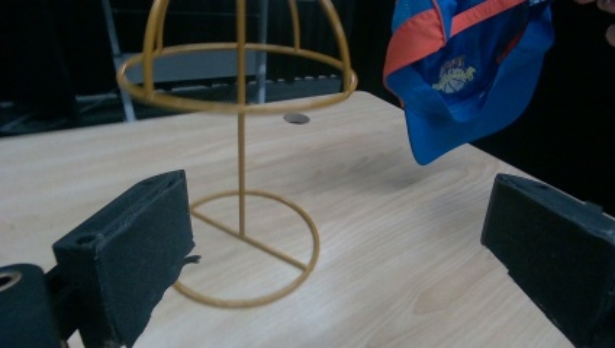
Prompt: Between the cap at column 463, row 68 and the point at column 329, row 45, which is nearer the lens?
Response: the cap at column 463, row 68

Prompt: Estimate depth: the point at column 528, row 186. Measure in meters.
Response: 0.085 meters

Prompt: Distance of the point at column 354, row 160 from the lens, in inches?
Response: 19.3 inches

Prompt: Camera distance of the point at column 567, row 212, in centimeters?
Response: 7.1 centimeters

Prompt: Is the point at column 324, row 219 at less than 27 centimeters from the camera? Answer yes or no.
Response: no

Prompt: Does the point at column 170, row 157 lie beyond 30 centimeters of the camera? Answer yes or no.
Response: yes

